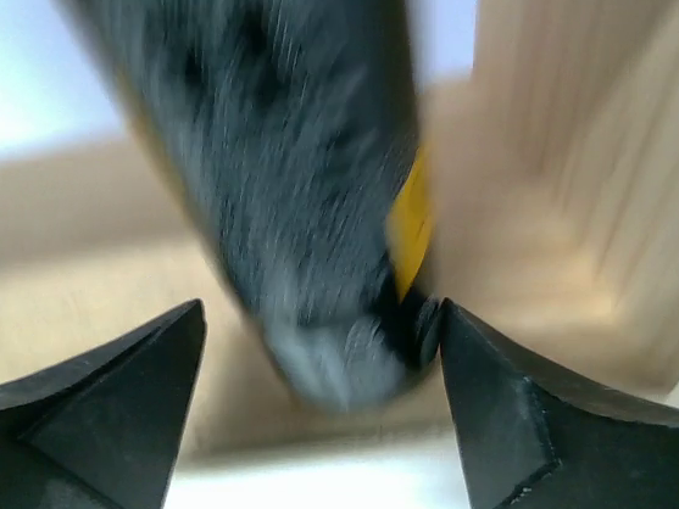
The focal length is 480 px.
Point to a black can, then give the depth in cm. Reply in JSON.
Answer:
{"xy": [290, 173], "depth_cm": 8.1}

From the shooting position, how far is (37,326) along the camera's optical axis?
18.5cm

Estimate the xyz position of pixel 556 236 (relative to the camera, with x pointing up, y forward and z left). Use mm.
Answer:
(7, 179, -81)

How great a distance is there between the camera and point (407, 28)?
0.08 m

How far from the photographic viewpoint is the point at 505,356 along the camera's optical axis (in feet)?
0.32

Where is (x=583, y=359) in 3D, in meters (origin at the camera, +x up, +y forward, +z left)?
(-0.032, 0.145, -0.074)

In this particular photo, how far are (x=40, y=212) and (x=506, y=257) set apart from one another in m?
0.22

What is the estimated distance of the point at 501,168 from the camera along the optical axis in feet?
0.69

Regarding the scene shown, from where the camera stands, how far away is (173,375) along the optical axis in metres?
0.12

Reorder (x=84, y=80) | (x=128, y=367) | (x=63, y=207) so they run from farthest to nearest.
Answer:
1. (x=84, y=80)
2. (x=63, y=207)
3. (x=128, y=367)

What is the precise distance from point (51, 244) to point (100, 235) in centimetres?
2.4

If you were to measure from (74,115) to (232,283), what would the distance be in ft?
1.21

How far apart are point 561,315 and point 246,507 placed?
11.6 cm

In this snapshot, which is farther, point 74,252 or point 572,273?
point 74,252

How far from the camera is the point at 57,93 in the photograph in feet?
1.25

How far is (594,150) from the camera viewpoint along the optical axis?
15.3cm

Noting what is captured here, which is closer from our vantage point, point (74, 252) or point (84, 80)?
point (74, 252)

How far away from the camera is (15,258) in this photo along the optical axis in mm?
215
